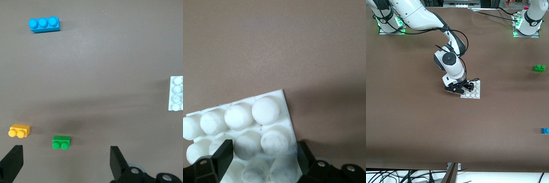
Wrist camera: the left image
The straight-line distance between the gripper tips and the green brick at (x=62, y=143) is 15.5 inches.
